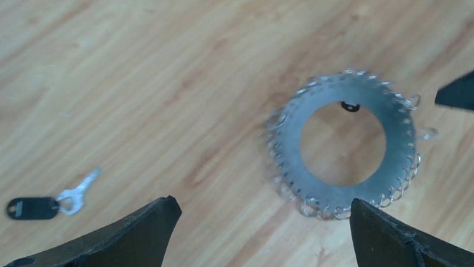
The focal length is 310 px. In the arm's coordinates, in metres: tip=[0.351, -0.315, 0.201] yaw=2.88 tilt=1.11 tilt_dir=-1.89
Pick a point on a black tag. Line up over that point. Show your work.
Black tag: pixel (34, 208)
Spot straight below the gripper: (242, 221)
Offset right in the image ≈ -0.203 m
Offset up in the image ≈ 0.009 m
Image right, in the arm's axes = (cos(yaw), sin(yaw)) = (cos(2.88), sin(2.88)) = (-0.966, 0.259)
Image up, in the arm's axes = (-sin(yaw), cos(yaw)) = (-0.259, -0.966)
Move = offset right * image right + offset up * image up = -0.203 * (-0.966, 0.259) + 0.009 * (-0.259, -0.966) = (0.194, -0.061) m
Goal = tip + move = (0.351, -0.315) + (0.194, -0.061) = (0.545, -0.376) m
Distance to move = sqrt(0.194^2 + (-0.061)^2) = 0.203 m
Lined up already (within 0.02 m)? 0.203 >= 0.02, so no
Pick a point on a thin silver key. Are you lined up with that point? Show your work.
Thin silver key: pixel (72, 194)
Spot straight below the gripper: (242, 221)
Offset right in the image ≈ -0.170 m
Offset up in the image ≈ 0.024 m
Image right, in the arm's axes = (cos(yaw), sin(yaw)) = (cos(2.88), sin(2.88)) = (-0.966, 0.259)
Image up, in the arm's axes = (-sin(yaw), cos(yaw)) = (-0.259, -0.966)
Move = offset right * image right + offset up * image up = -0.170 * (-0.966, 0.259) + 0.024 * (-0.259, -0.966) = (0.158, -0.067) m
Goal = tip + move = (0.351, -0.315) + (0.158, -0.067) = (0.509, -0.382) m
Distance to move = sqrt(0.158^2 + (-0.067)^2) = 0.172 m
Lined up (within 0.02 m)? 0.172 >= 0.02, so no
